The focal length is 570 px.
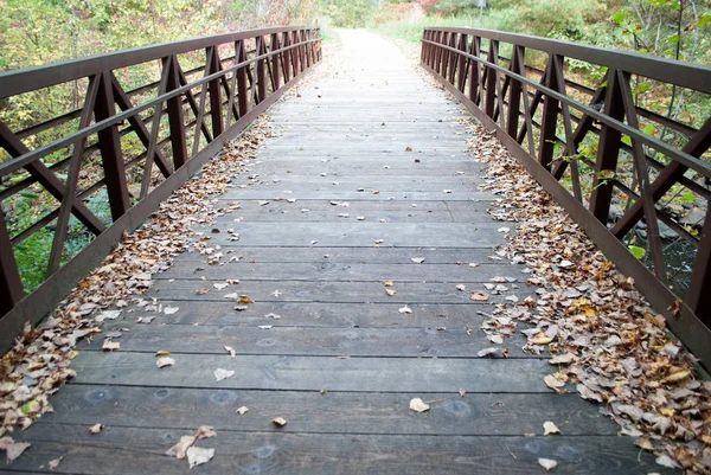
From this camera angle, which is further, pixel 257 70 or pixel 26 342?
pixel 257 70

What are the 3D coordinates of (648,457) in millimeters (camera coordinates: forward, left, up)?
(2291, -1173, -882)

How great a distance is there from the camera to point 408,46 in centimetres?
2628

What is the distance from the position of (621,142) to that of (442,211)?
5.29ft

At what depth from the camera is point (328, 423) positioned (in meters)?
2.51

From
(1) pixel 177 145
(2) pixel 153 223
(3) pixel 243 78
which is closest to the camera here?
(2) pixel 153 223

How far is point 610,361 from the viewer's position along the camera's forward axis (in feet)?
9.49

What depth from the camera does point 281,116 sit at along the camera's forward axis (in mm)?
9492

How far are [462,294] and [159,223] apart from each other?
2.65 meters

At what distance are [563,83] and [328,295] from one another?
2904 millimetres

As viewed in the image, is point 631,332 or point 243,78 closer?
point 631,332

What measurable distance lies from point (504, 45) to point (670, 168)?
2062 cm

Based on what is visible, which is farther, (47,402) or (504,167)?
(504,167)

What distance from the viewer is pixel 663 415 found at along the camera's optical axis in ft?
8.18

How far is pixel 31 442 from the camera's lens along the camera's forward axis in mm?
2396

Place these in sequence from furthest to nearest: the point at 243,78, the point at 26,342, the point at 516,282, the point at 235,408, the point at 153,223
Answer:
the point at 243,78, the point at 153,223, the point at 516,282, the point at 26,342, the point at 235,408

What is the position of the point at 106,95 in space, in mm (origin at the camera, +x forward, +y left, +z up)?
(4078, 1777, 1013)

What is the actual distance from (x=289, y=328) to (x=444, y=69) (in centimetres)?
1084

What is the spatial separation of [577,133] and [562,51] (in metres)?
0.81

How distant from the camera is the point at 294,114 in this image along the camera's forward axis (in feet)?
31.9

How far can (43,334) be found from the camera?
318cm

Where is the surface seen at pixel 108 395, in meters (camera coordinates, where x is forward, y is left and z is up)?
(2.72, 1.17, -0.75)

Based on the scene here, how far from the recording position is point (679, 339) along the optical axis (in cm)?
299
